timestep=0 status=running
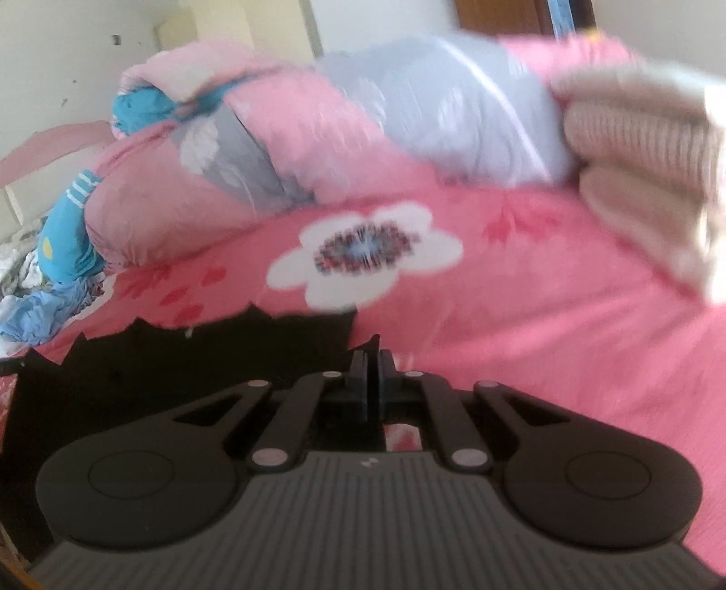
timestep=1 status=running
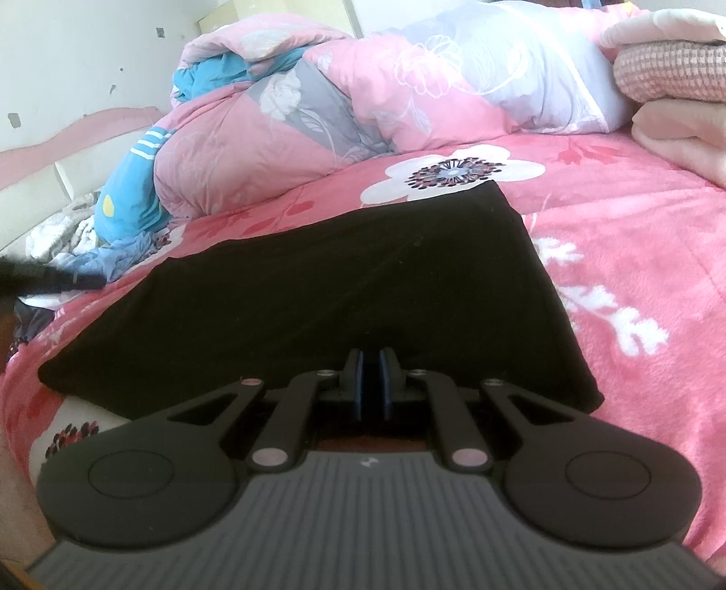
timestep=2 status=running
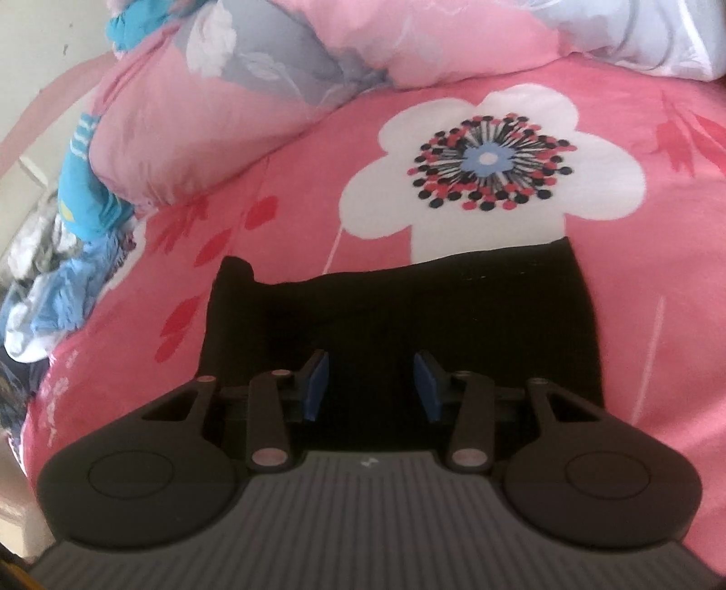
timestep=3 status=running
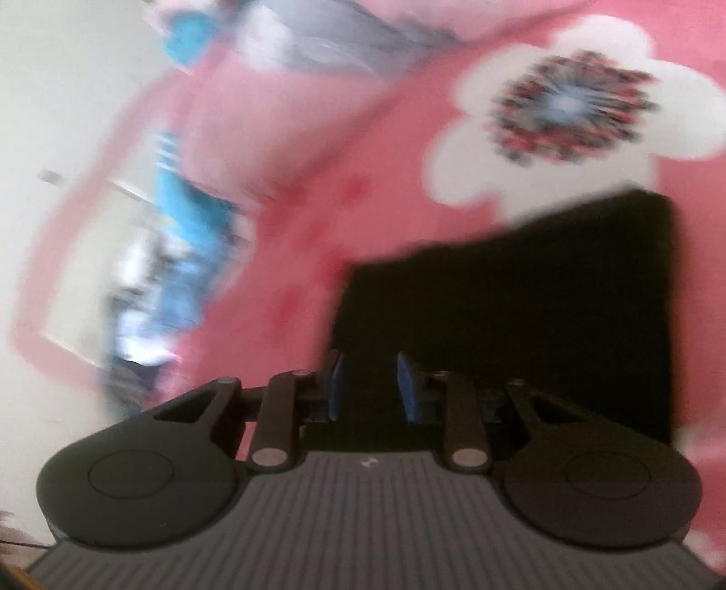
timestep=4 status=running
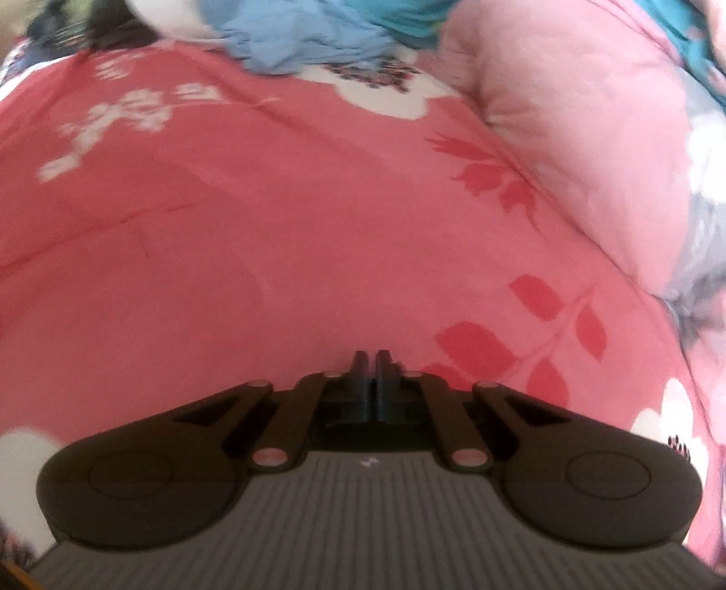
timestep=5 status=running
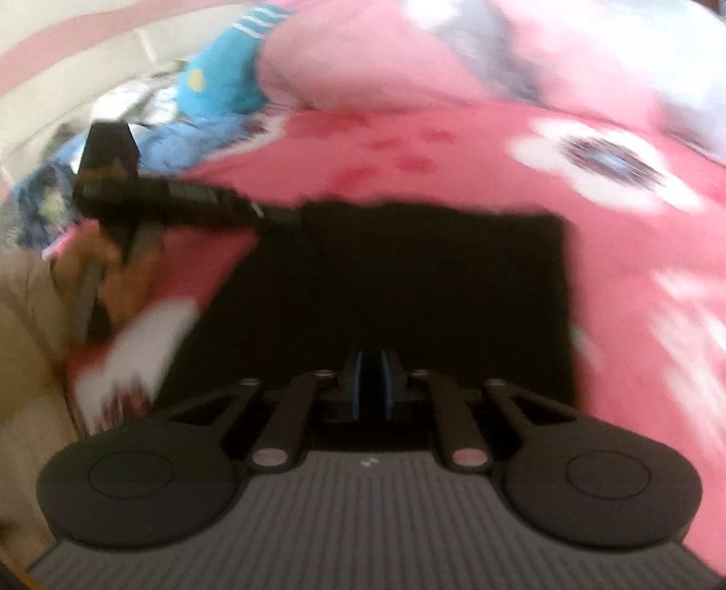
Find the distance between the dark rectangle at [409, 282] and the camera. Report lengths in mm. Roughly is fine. About 223 millimeters.
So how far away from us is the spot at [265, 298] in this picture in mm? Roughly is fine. About 236 millimeters.
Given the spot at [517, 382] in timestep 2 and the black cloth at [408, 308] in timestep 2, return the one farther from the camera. The black cloth at [408, 308] in timestep 2.
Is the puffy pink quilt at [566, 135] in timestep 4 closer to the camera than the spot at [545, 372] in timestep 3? No.
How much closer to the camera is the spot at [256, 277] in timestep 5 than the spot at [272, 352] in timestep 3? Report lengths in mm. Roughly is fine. 71 millimeters.
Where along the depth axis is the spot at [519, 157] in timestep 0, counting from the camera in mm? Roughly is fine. About 444 millimeters.
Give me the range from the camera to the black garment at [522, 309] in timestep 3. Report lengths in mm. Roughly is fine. About 153 millimeters.
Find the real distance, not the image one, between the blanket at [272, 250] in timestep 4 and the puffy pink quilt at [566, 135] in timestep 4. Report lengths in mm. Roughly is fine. About 305 millimeters.
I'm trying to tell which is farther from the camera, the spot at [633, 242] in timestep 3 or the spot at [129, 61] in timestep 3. The spot at [129, 61] in timestep 3.
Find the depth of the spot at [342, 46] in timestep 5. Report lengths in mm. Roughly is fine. About 476 millimeters.
